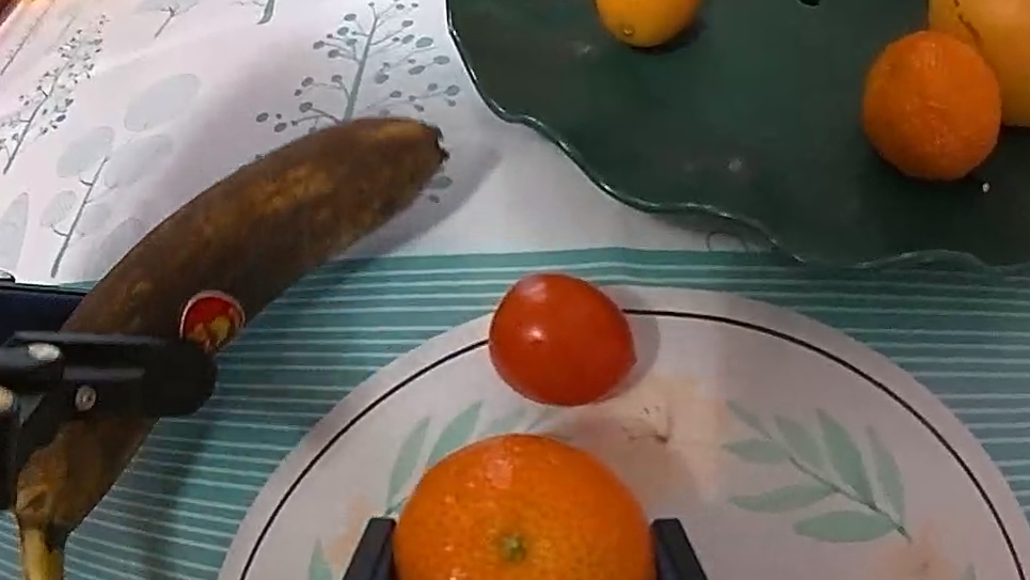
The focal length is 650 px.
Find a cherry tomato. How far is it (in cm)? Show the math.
Pixel: (559, 335)
Edges: (489, 339), (632, 339)
Apparent span = 632 − 489 = 143 px
True span ≈ 3.0 cm
Depth = focal length × true span ÷ apparent span = 650 × 3.0 ÷ 143 = 13.6 cm
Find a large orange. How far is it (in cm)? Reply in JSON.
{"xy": [523, 547], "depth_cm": 9.6}
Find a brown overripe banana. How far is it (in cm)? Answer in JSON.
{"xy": [298, 205], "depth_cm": 14.4}
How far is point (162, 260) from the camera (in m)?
0.14
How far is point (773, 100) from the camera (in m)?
0.17
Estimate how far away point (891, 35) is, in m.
0.17
